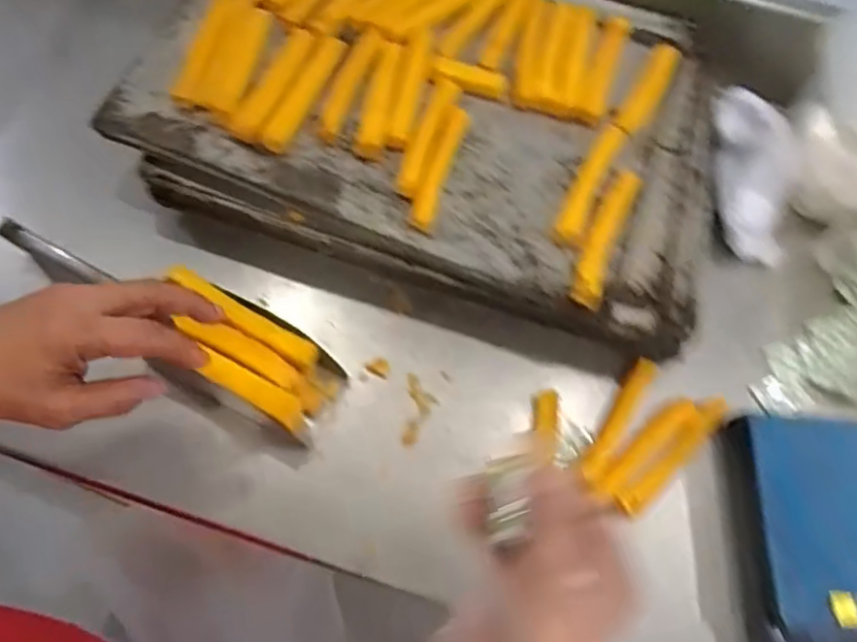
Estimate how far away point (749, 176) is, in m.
0.598
